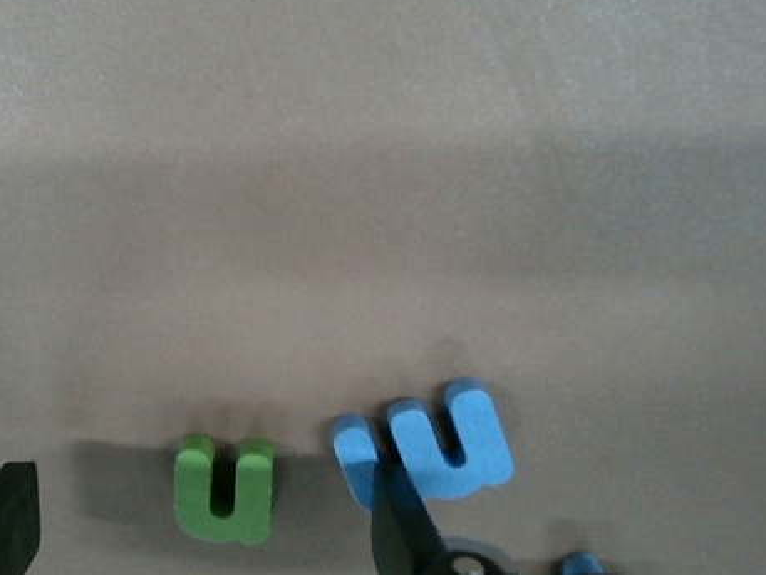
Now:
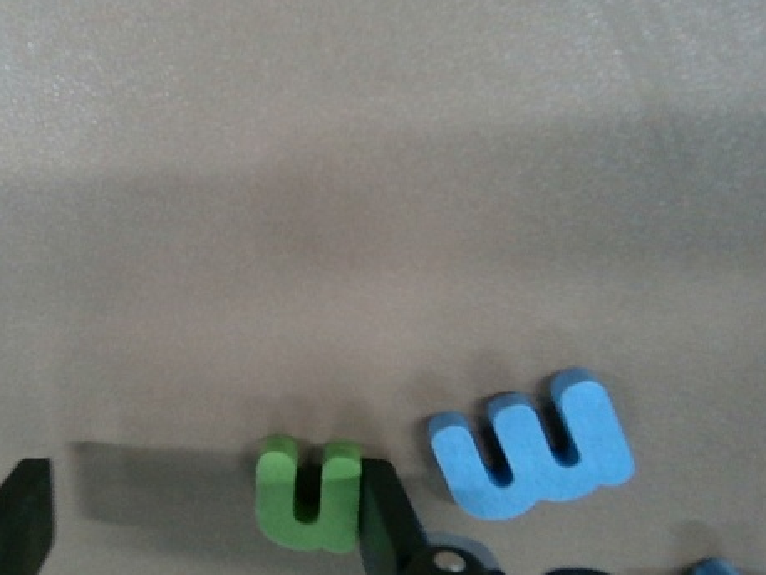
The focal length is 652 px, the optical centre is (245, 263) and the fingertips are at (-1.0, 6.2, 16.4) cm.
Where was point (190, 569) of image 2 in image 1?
[106, 558]
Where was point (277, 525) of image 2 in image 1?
[193, 519]
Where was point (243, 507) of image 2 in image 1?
[159, 501]
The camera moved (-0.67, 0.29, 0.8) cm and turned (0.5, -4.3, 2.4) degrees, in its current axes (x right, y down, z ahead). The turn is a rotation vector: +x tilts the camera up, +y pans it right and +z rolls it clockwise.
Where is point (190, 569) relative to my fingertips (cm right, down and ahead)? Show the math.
Match in image 1: (106, 558)
Lens distortion: small
Without the rotation = (106, 558) rotated by (-0.5, 4.3, -2.4) degrees = (168, 566)
Shift in x = 168 - 190 = -22 px
Pixels from centre = 168 - 245 = -77 px
Depth = (focal length × move right - pixels from centre × move ahead) / shift = (652 × (-0.67) - (-77) × 0.8) / (-22) = (-436.84 - (-61.6)) / (-22) = -375.24 / (-22) = 17.1 cm
Right of the camera = (x - centre x) × depth / focal length = (190 - 245) × 17.1 / 652 = -1.4 cm
Down from the camera = (y - centre y) × depth / focal length = (569 - 263) × 17.1 / 652 = 8.0 cm
From the fingertips = (right, down, depth) - fingertips = (-1.4, 8.0, 17.1) - (-1.0, 6.2, 16.4) = (-0.4, 1.8, 0.7) cm
Between the fingers? no
